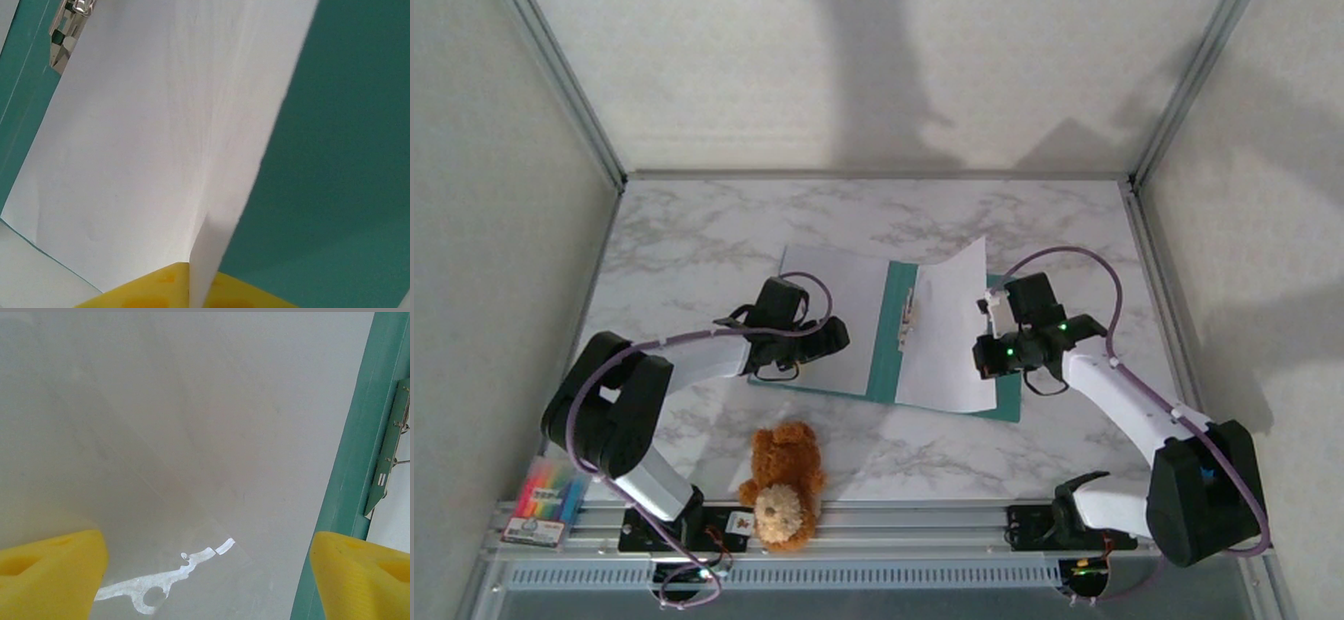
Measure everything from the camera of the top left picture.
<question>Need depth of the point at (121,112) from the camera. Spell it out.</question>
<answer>One hundred eighty-two millimetres.</answer>
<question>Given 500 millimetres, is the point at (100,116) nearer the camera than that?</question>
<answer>Yes.</answer>
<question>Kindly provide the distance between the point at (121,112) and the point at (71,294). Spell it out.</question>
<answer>One hundred nineteen millimetres.</answer>
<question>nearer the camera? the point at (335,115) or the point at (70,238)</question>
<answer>The point at (335,115).</answer>
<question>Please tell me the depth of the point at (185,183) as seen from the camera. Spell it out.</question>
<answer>One hundred seventy-one millimetres.</answer>
